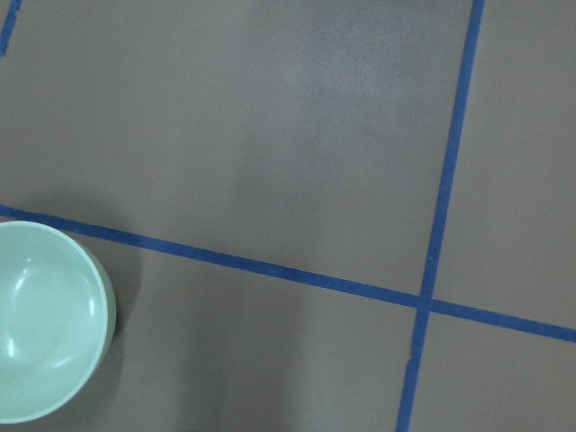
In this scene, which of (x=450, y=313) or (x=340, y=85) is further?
(x=340, y=85)

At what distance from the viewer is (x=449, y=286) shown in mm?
328

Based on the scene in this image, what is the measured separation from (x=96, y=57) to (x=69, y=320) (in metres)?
0.221

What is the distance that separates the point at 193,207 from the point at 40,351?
16.2cm

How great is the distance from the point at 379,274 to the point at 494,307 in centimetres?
9.3

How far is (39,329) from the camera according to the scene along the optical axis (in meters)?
0.326

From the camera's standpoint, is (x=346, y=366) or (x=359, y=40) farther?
(x=359, y=40)

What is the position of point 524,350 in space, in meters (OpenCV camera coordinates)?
(0.181, 0.105, 0.320)

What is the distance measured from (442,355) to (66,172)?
33.8 cm

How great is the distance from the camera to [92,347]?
1.042 ft

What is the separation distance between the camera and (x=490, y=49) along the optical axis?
34.6 cm

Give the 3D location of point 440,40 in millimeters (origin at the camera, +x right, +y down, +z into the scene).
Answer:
(126, -145, 347)

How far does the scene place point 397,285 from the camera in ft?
1.076

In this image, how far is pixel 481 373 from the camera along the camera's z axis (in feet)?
1.049

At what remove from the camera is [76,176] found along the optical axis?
13.65 inches

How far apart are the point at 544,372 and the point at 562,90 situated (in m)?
0.226

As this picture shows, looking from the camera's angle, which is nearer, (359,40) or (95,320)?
(95,320)

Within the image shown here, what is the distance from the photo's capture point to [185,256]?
33.7 cm

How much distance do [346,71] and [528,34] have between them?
0.155 m

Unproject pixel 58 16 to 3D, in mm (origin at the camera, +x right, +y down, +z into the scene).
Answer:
(-202, -173, 362)

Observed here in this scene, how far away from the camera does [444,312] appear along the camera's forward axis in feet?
1.068
